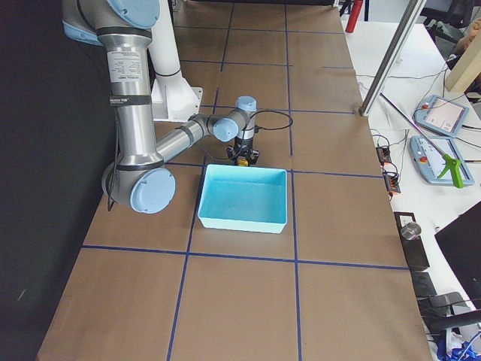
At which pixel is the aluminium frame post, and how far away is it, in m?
(412, 12), 1.018 m
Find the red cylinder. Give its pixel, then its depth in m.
(355, 13), 2.012 m
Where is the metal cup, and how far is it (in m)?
(411, 230), 1.093 m
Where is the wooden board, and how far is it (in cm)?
(469, 68), 159.2 cm
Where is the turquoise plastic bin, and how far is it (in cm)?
(247, 198), 114.9 cm
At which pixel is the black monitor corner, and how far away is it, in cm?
(459, 241), 90.1 cm
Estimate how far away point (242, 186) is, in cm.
118.5
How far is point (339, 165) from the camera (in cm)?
125.8
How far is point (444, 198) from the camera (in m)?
1.280
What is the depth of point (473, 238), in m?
0.845
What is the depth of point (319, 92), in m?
1.557
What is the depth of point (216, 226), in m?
1.065
